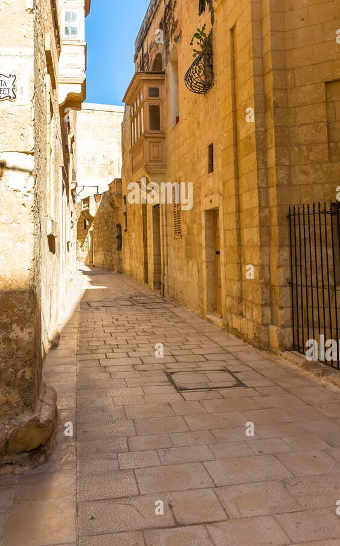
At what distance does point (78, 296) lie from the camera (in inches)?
533

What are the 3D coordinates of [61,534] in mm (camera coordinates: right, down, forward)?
(-547, 1297, 2562)

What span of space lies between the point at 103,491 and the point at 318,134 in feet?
17.2

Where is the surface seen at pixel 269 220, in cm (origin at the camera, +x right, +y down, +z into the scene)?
(141, -76, 682)

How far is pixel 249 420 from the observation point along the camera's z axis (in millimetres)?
4158

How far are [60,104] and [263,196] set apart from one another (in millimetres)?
4800

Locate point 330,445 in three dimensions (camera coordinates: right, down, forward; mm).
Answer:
(1143, 1219, 3632)

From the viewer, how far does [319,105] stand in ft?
21.0

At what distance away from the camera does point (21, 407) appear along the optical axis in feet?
10.5

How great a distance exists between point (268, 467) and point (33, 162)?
2520 mm

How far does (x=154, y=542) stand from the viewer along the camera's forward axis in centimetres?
249

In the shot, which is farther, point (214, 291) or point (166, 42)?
point (166, 42)

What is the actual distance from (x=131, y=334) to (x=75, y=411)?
3741mm

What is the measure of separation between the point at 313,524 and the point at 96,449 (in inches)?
62.1

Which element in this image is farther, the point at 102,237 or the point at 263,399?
the point at 102,237

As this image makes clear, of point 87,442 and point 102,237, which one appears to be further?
point 102,237

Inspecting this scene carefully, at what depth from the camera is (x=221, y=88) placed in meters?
8.08

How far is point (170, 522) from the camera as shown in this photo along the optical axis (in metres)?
2.67

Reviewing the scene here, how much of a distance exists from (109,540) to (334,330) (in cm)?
497

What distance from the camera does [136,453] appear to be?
11.6ft

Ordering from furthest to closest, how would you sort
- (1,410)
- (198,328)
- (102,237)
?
(102,237) > (198,328) > (1,410)

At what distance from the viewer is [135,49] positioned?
61.1 ft

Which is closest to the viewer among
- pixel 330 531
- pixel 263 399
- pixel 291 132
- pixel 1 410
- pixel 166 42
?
pixel 330 531
